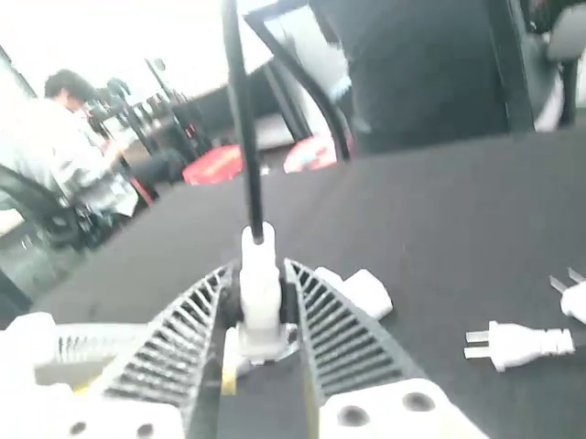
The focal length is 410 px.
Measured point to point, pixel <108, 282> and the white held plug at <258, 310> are 50.6 cm apart.
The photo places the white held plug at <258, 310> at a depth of 11.7 cm.
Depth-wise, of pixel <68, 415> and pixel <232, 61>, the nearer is pixel <68, 415>.
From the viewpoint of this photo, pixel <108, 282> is 55.4 cm away.
